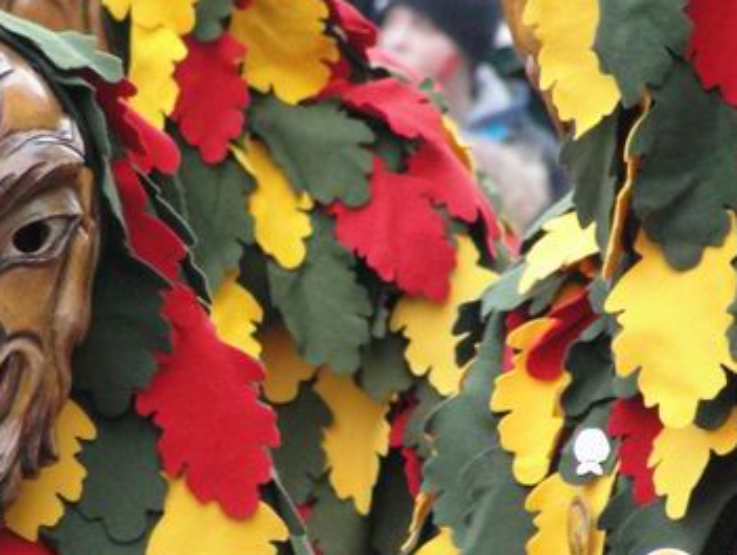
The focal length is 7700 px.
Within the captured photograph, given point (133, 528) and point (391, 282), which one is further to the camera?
point (391, 282)

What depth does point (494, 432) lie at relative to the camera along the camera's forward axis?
10.6 meters

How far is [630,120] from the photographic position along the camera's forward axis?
9888 millimetres

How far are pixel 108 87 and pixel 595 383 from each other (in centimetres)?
89

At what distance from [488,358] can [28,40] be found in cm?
152

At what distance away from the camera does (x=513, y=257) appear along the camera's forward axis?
1289 cm

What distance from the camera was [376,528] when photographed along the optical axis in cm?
1257

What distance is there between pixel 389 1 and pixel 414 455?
5.17m

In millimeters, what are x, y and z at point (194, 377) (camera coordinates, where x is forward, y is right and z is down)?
(9779, -221, 127)

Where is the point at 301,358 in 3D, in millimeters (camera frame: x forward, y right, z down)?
(12562, -110, 132)

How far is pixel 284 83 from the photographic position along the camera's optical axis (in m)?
12.9

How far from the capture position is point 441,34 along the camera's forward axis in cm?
1733

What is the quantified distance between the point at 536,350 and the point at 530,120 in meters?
7.98

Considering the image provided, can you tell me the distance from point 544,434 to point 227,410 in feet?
2.40

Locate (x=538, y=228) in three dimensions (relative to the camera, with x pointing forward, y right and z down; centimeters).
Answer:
(1120, 25, -7)

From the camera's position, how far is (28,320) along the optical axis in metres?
9.40

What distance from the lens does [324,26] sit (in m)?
13.0

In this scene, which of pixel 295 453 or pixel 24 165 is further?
pixel 295 453

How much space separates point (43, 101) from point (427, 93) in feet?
13.7

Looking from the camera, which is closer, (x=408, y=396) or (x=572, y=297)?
(x=572, y=297)

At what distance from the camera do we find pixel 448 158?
1309 centimetres
